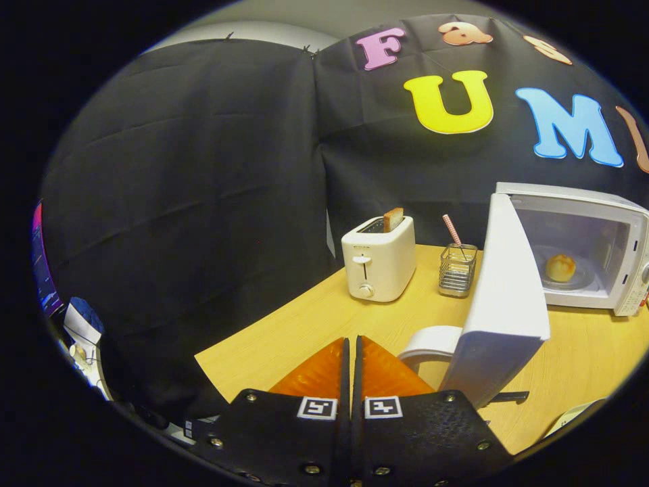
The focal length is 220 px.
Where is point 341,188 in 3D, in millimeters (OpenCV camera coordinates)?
(68, -270, 915)

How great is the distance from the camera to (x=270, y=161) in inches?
29.59

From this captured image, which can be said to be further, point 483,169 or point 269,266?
point 269,266

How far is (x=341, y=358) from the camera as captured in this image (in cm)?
11.1

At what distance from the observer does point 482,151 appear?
0.50 meters

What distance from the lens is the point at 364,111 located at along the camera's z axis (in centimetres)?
72.2

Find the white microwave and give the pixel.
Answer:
(635, 237)

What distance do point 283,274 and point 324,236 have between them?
267 millimetres

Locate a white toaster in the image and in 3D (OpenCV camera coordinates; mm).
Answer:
[380,260], at (103, 37, 402)

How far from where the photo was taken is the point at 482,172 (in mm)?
532

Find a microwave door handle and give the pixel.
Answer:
(432,341)

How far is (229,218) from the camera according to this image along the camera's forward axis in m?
0.70

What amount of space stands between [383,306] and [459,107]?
742 millimetres

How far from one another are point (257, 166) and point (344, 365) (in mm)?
782

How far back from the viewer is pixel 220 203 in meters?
0.67

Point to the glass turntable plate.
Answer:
(584, 277)

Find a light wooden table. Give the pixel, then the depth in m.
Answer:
(297,325), 0.421 m

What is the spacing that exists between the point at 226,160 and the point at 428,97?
2.431ft

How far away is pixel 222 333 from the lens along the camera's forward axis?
0.70 meters

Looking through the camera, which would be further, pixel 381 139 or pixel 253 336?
pixel 381 139

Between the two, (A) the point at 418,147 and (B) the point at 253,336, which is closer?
(B) the point at 253,336

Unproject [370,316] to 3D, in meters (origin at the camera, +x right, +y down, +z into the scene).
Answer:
(0.089, 0.168, 0.418)

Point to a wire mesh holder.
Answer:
(458,270)
